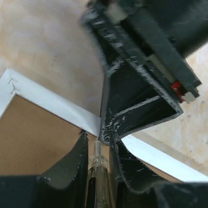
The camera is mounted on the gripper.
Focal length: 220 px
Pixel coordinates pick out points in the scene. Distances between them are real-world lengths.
pixel 95,52 → pixel 93,72 length: 2.4 centimeters.
lens-to-pixel 93,72 distance: 24.5 centimeters.
camera distance difference pixel 95,52 vs pixel 3,172: 6.5 centimeters.
pixel 51,154 z-depth: 19.7 centimeters.
farthest of pixel 30,23 and pixel 164,111: Pixel 30,23.
pixel 2,141 distance to camera: 18.9 centimeters.
